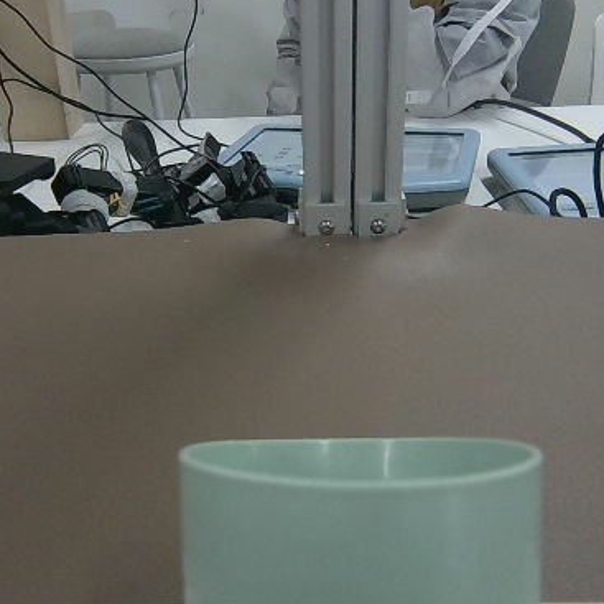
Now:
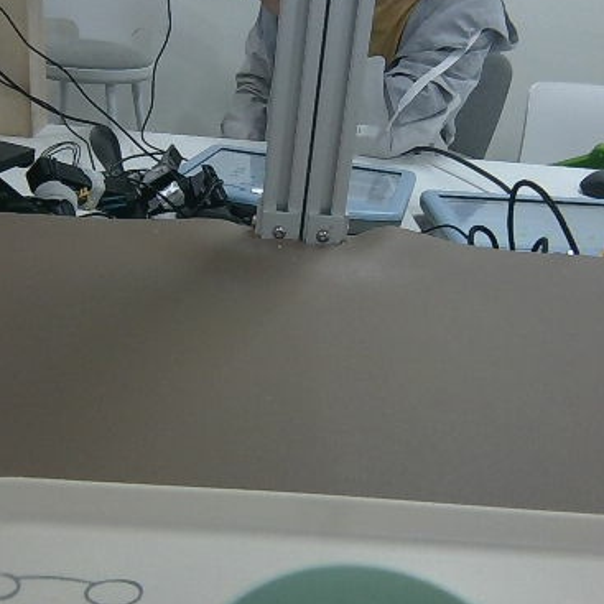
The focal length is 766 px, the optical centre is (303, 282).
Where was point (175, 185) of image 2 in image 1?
[214, 177]
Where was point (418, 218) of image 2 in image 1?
[488, 181]
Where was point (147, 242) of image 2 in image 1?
[177, 255]
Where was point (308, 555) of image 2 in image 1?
out of view
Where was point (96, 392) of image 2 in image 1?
[113, 463]
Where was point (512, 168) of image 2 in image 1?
[587, 112]
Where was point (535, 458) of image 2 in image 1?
out of view
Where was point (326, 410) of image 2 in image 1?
hidden
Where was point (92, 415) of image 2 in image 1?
[108, 496]
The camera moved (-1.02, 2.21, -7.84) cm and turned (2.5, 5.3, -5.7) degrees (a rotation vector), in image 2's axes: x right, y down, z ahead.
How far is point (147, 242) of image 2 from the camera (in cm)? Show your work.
In image 1: (177, 255)
Lens distortion: small
Corrected for the turn = (177, 255) rotated by (-2.5, -5.3, 5.7) degrees = (105, 272)
Parallax in x = 105 - 147 = -42 px
Pixels from centre = 105 - 303 = -198 px
Depth = (focal length * move right - pixels from centre * move ahead) / parallax = (766 * (-1.02) - (-198) * (-7.84)) / (-42) = (-781.32 - 1552.32) / (-42) = -2333.64 / (-42) = 55.6 cm
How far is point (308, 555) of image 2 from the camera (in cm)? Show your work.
In image 1: out of view, so can't triangulate
Depth by eye: about 28.8 cm
